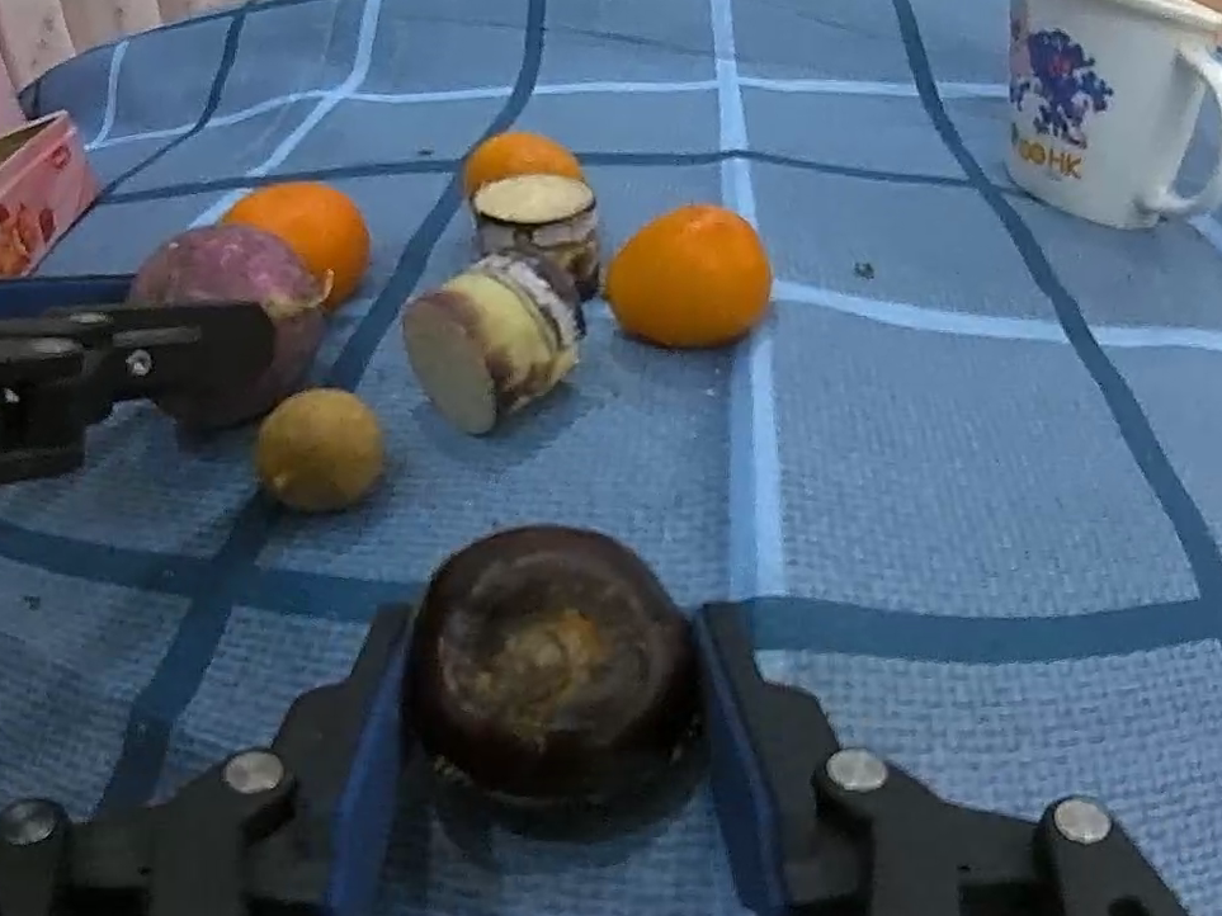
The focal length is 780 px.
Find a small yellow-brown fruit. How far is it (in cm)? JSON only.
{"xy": [320, 451], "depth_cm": 15.0}
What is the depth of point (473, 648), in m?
0.101
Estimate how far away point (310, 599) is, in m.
0.144
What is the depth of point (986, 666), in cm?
11.7
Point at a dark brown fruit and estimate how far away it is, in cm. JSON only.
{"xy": [555, 660], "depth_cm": 10.0}
